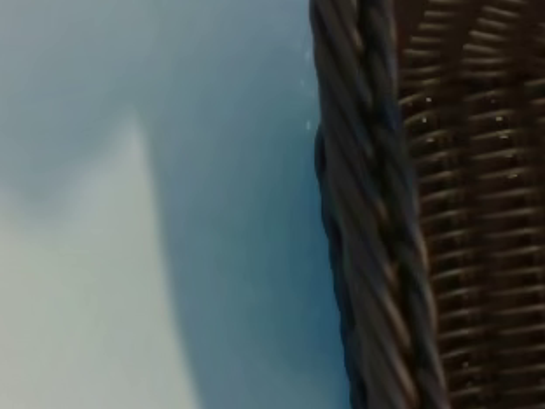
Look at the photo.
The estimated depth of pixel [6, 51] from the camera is 20.7 cm.
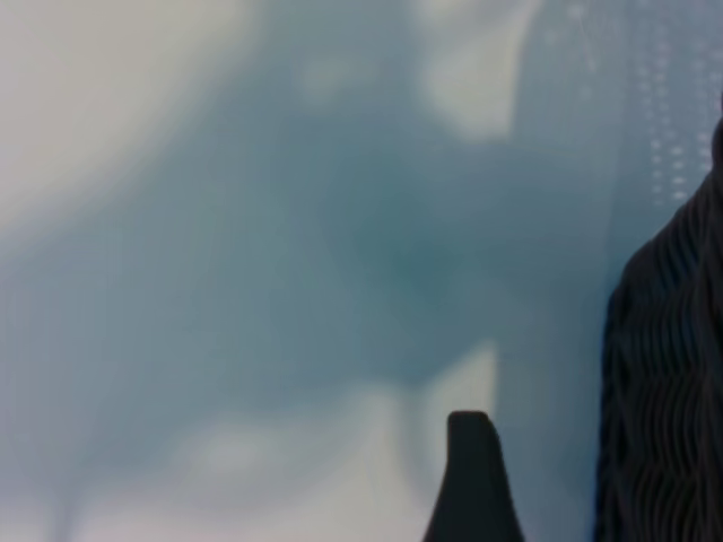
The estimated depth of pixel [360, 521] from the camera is 15.7 cm.
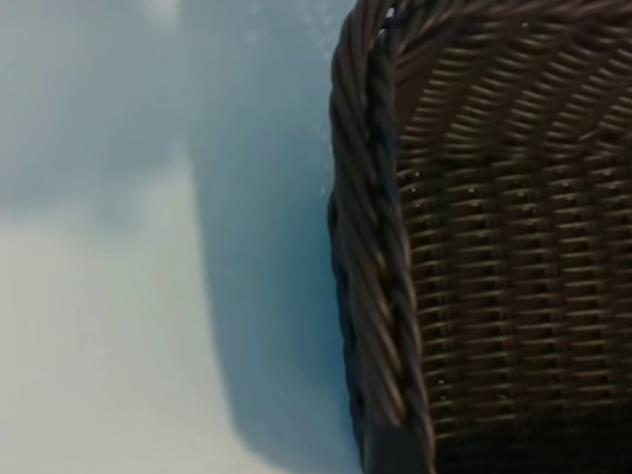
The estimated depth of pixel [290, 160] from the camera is 22.6 cm.
